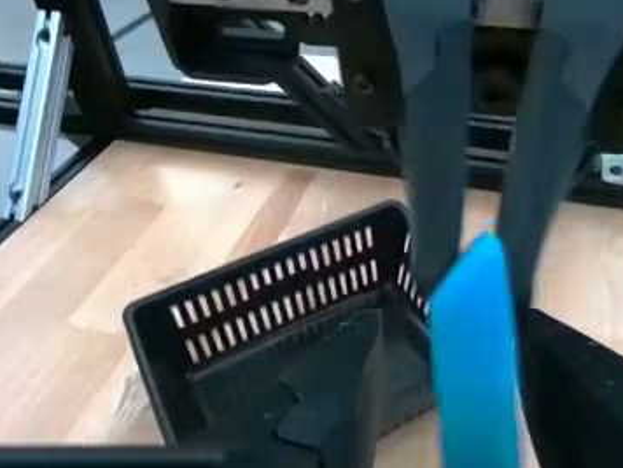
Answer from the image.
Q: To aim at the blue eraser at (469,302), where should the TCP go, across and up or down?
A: Right by 0.1 cm and up by 1.7 cm.
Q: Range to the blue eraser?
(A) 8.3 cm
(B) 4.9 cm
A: A
